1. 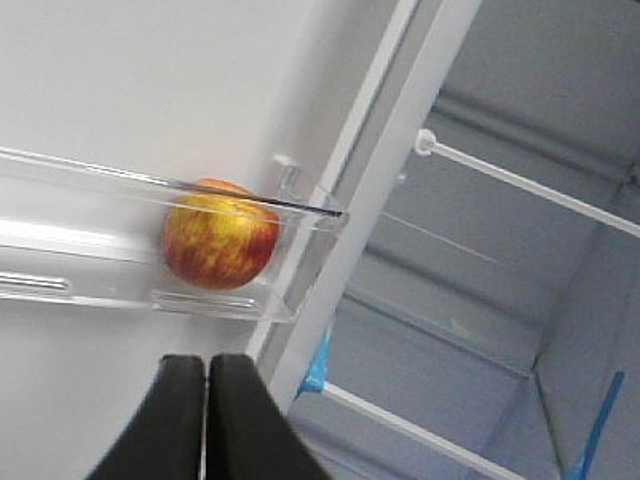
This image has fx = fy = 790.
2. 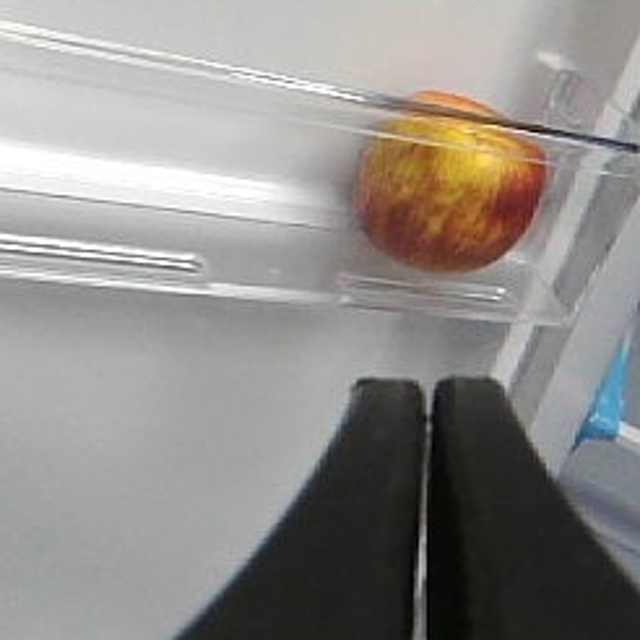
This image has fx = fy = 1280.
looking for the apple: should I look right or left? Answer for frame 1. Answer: left
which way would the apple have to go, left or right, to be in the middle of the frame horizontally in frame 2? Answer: left
